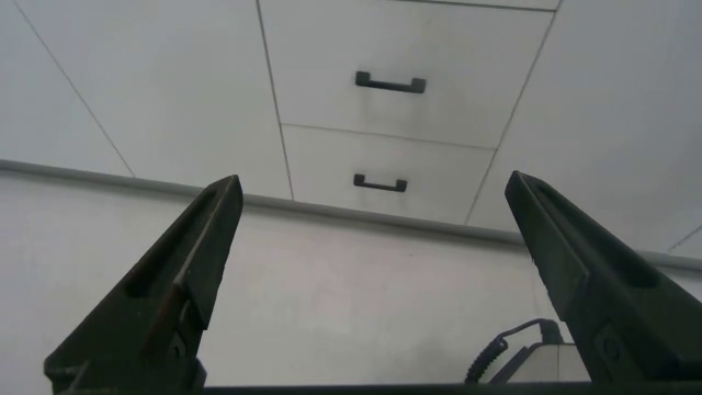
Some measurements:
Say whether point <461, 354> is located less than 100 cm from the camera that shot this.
yep
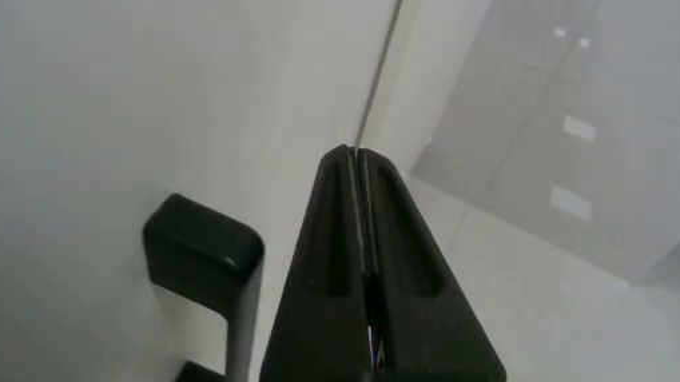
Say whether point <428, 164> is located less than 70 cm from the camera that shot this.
nope
